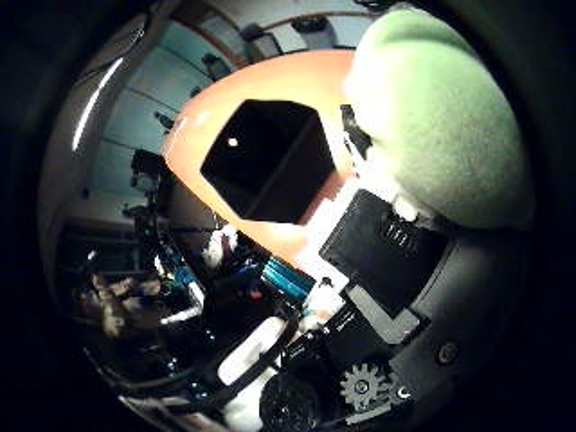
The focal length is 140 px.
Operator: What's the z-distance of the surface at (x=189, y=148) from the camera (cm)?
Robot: 109.7
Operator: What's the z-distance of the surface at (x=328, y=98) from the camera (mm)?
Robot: 506
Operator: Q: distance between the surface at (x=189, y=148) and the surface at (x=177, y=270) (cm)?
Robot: 113.2
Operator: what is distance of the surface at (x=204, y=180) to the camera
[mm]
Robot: 851
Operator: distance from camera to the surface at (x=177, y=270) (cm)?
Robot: 70.4
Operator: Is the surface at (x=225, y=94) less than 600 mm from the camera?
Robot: no
